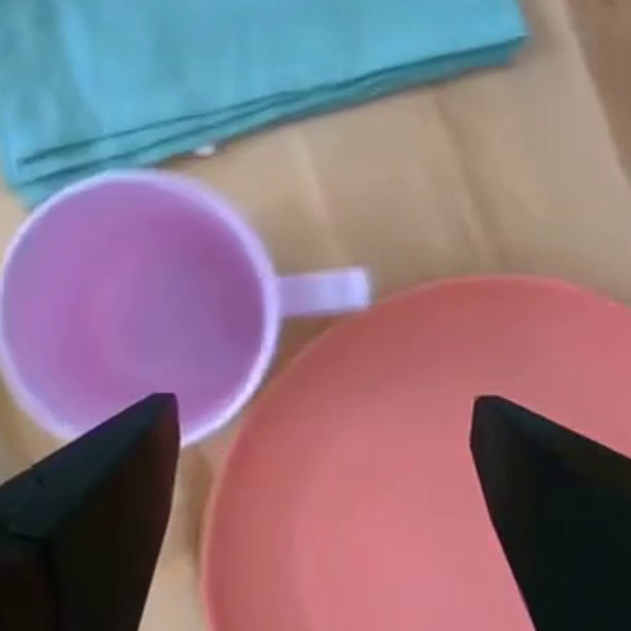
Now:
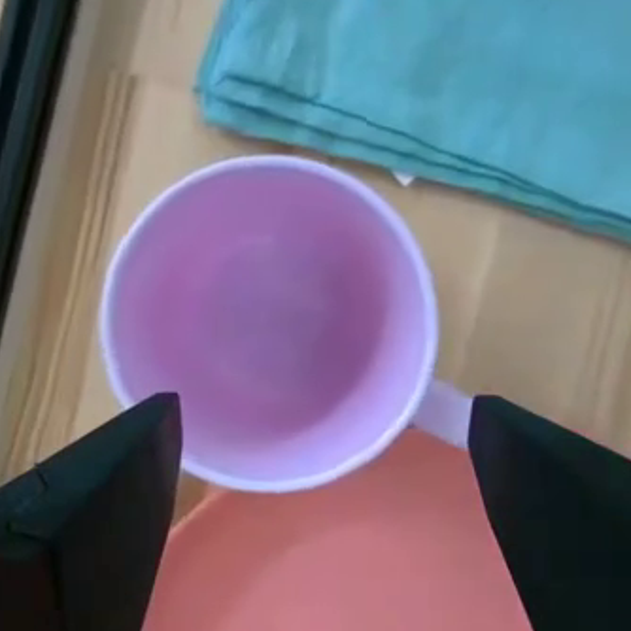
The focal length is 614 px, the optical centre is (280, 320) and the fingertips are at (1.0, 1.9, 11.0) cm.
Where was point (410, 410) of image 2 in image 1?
[277, 310]
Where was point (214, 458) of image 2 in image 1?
[191, 419]
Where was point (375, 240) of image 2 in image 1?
[189, 211]
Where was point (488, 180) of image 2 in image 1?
[268, 109]
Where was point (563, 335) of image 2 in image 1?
[407, 188]
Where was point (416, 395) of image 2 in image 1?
[273, 298]
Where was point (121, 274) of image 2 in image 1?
[8, 336]
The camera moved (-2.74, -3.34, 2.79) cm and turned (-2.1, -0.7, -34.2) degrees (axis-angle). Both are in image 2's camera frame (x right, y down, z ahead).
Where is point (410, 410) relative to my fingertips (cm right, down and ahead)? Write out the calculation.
In image 1: (277, 310)
Lens distortion: small
Without the rotation = (277, 310) rotated by (2.1, 0.7, 34.2) degrees = (297, 291)
Parallax in y = 291 - 410 = -119 px
Pixels from centre = 291 - 320 = -29 px
Depth = (focal length × move down - pixels from centre × move ahead) / parallax = (614 × (-3.34) - (-29) × 2.79) / (-119) = (-2050.76 - (-80.91)) / (-119) = -1969.85 / (-119) = 16.6 cm
Right of the camera = (x - centre x) × depth / focal length = (410 - 280) × 16.6 / 614 = 3.5 cm
Down from the camera = (y - centre y) × depth / focal length = (410 - 320) × 16.6 / 614 = 2.4 cm
Offset = (right, down, depth) - fingertips = (3.5, 2.4, 16.6) - (1.0, 1.9, 11.0) = (2.5, 0.5, 5.6) cm
Between the fingers? no
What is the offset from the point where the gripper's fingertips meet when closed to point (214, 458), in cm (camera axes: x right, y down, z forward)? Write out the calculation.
In image 1: (191, 419)
Lens distortion: small
Without the rotation = (191, 419) rotated by (2.1, 0.7, 34.2) degrees = (165, 333)
Parallax in y = 333 - 458 = -125 px
Pixels from centre = 333 - 320 = 13 px
Depth = (focal length × move down - pixels from centre × move ahead) / parallax = (614 × (-3.34) - 13 × 2.79) / (-125) = (-2050.76 - 36.27) / (-125) = -2087.03 / (-125) = 16.7 cm
Right of the camera = (x - centre x) × depth / focal length = (214 - 280) × 16.7 / 614 = -1.8 cm
Down from the camera = (y - centre y) × depth / focal length = (458 - 320) × 16.7 / 614 = 3.8 cm
Offset = (right, down, depth) - fingertips = (-1.8, 3.8, 16.7) - (1.0, 1.9, 11.0) = (-2.8, 1.9, 5.7) cm
Between the fingers? no
